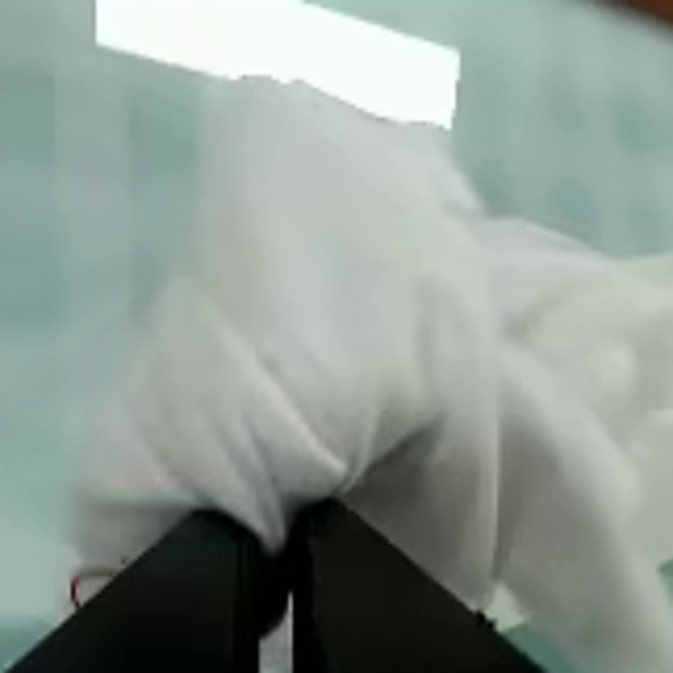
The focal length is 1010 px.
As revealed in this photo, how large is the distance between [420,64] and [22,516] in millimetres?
353

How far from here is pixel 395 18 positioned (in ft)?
1.961

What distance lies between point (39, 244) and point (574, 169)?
14.57 inches

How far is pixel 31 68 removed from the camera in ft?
1.544

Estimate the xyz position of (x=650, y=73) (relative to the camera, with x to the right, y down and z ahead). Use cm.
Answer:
(22.1, -18.6, 72.3)

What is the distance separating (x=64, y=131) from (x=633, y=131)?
0.413 m

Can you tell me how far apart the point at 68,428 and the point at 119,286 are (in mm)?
71

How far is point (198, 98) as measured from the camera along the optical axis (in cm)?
50.7

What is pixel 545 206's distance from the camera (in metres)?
0.647

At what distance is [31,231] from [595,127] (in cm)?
40.4

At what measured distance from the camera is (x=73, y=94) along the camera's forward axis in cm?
47.9

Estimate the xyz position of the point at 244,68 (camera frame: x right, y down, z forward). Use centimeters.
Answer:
(-4.9, -14.3, 53.7)

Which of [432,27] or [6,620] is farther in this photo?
[432,27]

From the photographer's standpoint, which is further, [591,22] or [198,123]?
[591,22]

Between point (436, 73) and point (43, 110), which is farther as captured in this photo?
point (436, 73)

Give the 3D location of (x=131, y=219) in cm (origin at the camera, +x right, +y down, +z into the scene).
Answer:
(-9.7, -5.5, 47.2)

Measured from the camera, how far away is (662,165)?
721 millimetres

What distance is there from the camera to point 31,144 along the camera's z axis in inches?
18.05

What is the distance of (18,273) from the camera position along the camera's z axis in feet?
1.450

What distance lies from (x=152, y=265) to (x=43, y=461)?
10.8 cm

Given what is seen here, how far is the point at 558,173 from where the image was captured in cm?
65.7
